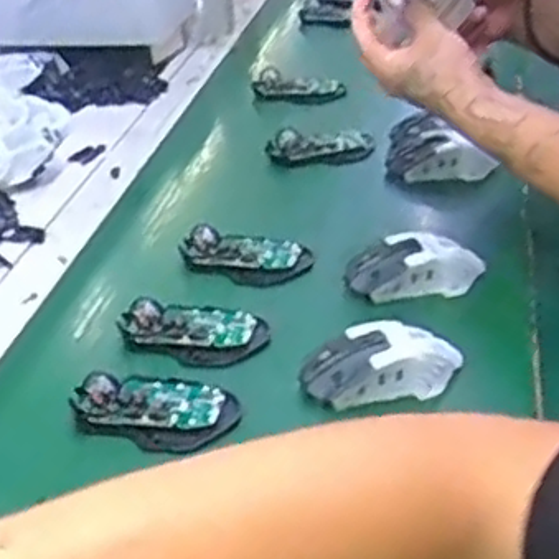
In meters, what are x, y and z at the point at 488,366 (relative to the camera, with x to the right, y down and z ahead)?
(0.179, 0.075, 0.810)

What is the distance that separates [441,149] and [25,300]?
1.416ft

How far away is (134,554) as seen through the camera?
299 mm

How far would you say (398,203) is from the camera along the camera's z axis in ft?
3.179

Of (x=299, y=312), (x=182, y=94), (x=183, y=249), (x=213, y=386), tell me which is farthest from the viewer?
(x=182, y=94)

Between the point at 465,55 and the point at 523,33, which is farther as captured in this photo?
the point at 523,33

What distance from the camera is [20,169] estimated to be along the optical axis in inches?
38.86

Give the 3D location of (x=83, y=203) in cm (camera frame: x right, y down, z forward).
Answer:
(-19.7, -7.6, 95.7)

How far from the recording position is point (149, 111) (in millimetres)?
1194

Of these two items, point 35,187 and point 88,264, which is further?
point 35,187

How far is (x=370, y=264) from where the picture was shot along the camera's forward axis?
0.782 m

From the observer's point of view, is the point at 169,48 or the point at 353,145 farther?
the point at 169,48

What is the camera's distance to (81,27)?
1.268 metres

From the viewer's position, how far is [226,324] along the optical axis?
74.0 cm

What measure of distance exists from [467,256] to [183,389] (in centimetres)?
26.7

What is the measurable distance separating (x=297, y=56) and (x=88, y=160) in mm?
484

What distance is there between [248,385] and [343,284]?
15.1 centimetres

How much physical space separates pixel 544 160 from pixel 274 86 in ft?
1.754

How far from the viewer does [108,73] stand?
130.0 cm

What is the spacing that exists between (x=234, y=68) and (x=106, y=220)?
60.8cm

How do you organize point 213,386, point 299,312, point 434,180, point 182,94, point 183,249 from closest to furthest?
point 213,386 → point 299,312 → point 183,249 → point 434,180 → point 182,94

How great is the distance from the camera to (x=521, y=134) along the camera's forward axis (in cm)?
73.2

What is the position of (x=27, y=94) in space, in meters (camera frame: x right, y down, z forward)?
(-0.311, -0.227, 1.181)
